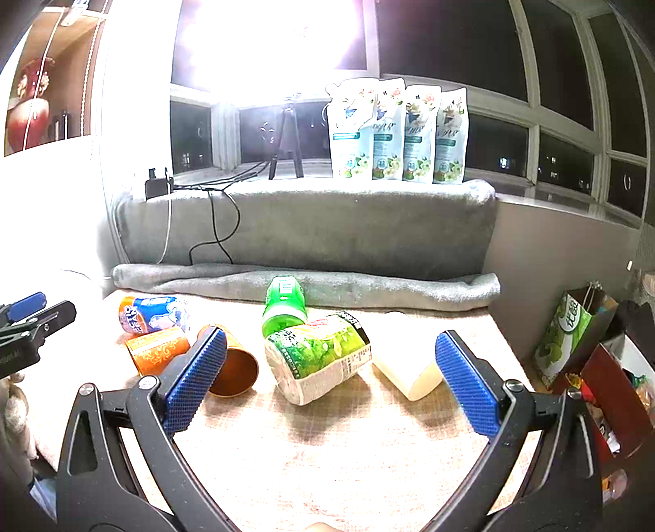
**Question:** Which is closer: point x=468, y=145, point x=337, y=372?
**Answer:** Point x=337, y=372 is the nearer one.

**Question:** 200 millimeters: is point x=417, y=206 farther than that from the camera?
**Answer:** yes

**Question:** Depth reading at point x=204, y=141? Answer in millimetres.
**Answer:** Maybe 1012 millimeters.

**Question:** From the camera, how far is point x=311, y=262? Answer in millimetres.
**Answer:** It's roughly 453 millimeters from the lens.

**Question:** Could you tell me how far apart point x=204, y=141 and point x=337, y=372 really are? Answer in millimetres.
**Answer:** About 1196 millimeters.

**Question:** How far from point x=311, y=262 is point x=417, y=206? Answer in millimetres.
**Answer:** Roughly 209 millimeters in a straight line.

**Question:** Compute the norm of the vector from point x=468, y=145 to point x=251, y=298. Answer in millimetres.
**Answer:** Somewhere around 1180 millimeters.

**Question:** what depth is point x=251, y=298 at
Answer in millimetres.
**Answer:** Roughly 439 millimeters from the viewpoint.

